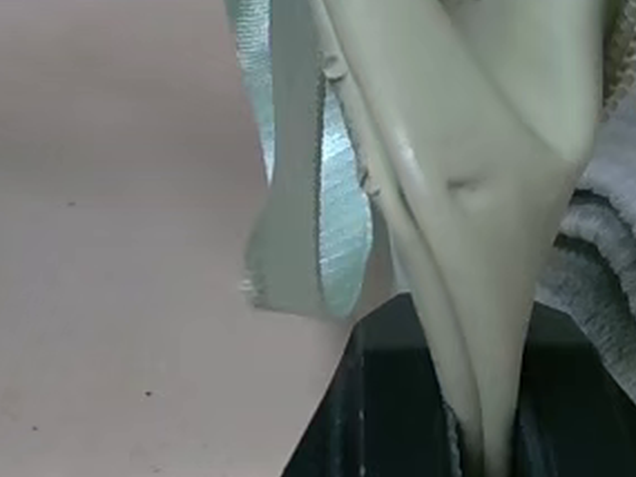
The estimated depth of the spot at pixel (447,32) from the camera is 2.9 inches.
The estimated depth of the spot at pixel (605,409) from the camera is 2.6 inches.
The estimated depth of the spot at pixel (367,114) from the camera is 2.8 inches.
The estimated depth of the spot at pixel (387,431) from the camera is 2.5 inches.
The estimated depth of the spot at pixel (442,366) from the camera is 2.6 inches.
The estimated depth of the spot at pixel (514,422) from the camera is 2.7 inches.
